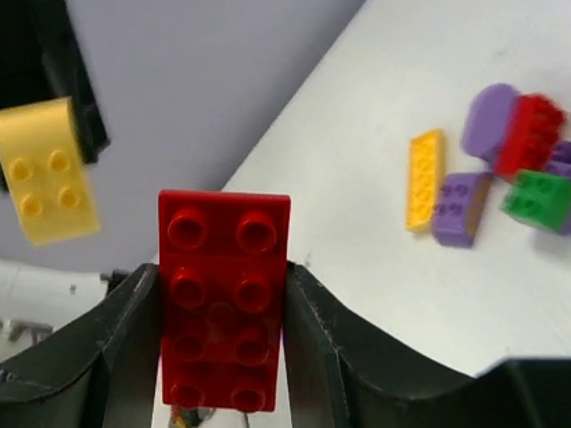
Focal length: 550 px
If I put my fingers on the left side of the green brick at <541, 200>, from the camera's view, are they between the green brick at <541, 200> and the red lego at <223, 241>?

Yes.

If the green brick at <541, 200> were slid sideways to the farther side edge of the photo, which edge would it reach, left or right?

Left.

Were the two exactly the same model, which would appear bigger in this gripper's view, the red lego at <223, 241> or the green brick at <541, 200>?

The red lego.

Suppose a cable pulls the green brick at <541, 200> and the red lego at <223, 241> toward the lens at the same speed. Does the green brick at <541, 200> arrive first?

No.

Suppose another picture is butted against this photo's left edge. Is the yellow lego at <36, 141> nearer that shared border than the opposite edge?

Yes.

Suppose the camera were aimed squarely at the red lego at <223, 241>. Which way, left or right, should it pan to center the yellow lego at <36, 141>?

Left.

